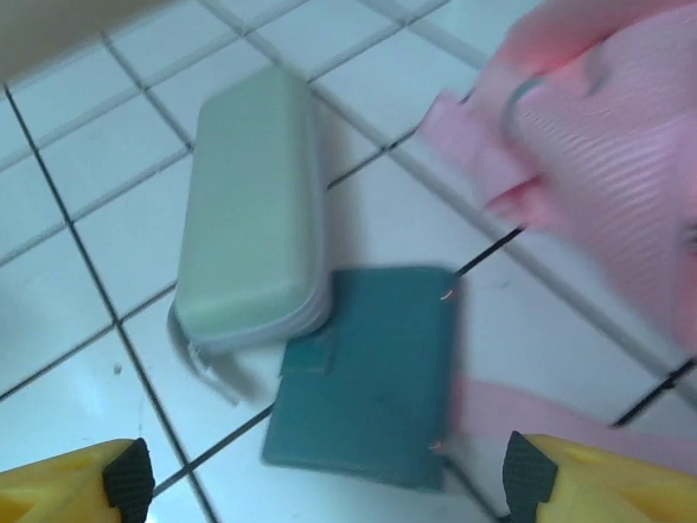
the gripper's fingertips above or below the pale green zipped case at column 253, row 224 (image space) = below
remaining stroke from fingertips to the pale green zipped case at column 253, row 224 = 6 inches
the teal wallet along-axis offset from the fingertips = 4 inches
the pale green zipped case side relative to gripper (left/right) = left
